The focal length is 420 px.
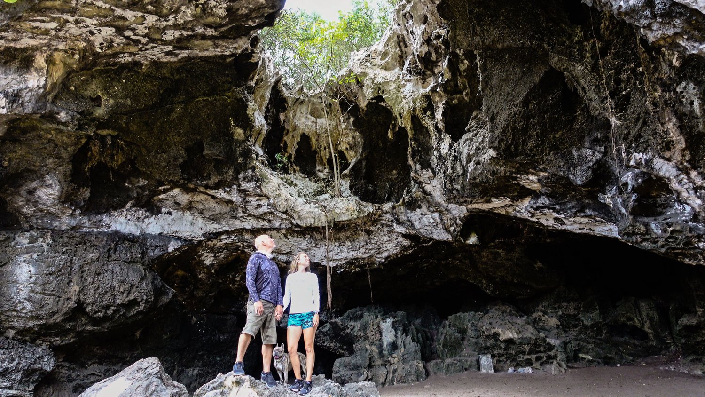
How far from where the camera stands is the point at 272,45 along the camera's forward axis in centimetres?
949

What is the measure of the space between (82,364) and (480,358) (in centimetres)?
719

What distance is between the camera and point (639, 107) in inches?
173

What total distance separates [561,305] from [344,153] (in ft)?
18.1

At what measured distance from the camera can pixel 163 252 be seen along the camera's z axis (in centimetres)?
755

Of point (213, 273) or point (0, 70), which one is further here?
point (213, 273)

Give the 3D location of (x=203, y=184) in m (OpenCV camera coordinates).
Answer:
(-2.59, -0.25, 7.36)

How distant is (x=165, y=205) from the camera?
7629 millimetres

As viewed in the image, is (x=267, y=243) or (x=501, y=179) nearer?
(x=267, y=243)

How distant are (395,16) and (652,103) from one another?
14.4 feet

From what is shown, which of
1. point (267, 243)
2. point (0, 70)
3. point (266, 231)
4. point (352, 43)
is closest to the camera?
point (267, 243)

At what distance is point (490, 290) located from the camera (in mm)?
9258

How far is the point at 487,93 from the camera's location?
18.7ft

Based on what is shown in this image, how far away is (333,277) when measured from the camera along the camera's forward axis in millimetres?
9172

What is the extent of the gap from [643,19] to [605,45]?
1153 mm

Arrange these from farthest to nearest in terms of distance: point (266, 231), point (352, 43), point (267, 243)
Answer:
point (352, 43) → point (266, 231) → point (267, 243)

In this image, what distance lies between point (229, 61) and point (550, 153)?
4787mm

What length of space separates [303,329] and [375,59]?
18.6ft

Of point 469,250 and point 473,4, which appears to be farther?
point 469,250

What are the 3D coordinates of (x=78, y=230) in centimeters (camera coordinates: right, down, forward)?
(-450, 52, 695)

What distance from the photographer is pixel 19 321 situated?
242 inches

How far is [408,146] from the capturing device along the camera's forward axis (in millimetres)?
8273

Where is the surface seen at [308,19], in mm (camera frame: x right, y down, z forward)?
(-1094, -4441, 10516)
